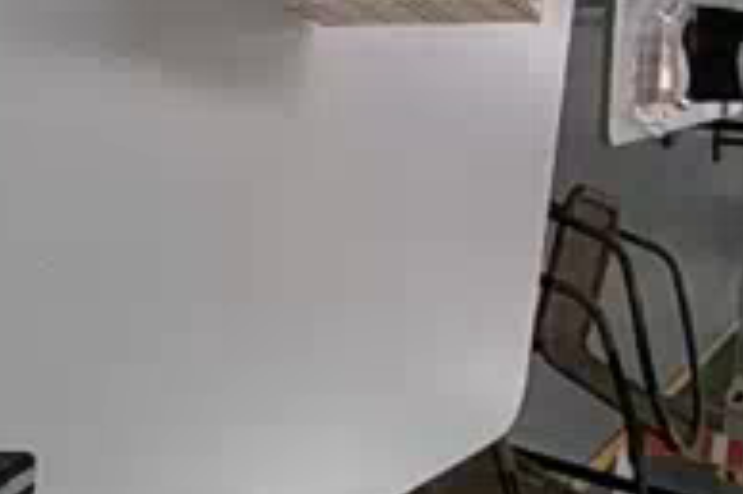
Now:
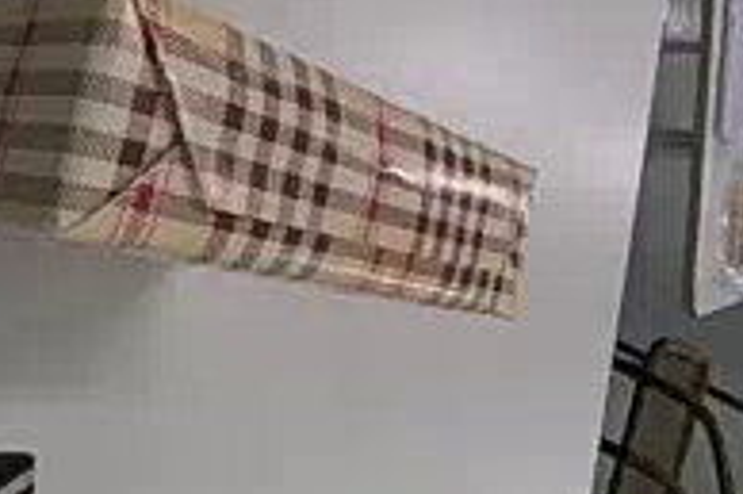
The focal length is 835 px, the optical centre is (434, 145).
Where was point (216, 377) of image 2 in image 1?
[332, 107]
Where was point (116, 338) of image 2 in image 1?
[285, 72]
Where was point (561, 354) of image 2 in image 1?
[523, 134]
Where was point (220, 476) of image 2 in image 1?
[336, 172]
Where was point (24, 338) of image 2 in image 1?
[246, 64]
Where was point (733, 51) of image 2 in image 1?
out of view
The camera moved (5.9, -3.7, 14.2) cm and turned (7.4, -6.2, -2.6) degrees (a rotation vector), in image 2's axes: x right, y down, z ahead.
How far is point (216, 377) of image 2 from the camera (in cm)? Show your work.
Match in image 1: (332, 107)
Lens distortion: small
Corrected for the turn = (332, 107) rotated by (-7.4, 6.2, 2.6) degrees = (422, 212)
Disparity in x = 422 − 216 = 206 px
Pixels from centre = 422 − 434 = -12 px
Depth = (focal length × move right − pixels from centre × move ahead) ÷ disparity = (835 × 5.9 − (-12) × 14.2) ÷ 206 = (4926.5 − (-170.4)) ÷ 206 = 5096.9 ÷ 206 = 24.7 cm
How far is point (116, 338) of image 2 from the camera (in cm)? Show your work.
Match in image 1: (285, 72)
Lens distortion: small
Corrected for the turn = (285, 72) rotated by (-7.4, 6.2, 2.6) degrees = (378, 176)
Disparity in x = 378 − 116 = 262 px
Pixels from centre = 378 − 434 = -56 px
Depth = (focal length × move right − pixels from centre × move ahead) ÷ disparity = (835 × 5.9 − (-56) × 14.2) ÷ 262 = (4926.5 − (-795.2)) ÷ 262 = 5721.7 ÷ 262 = 21.8 cm
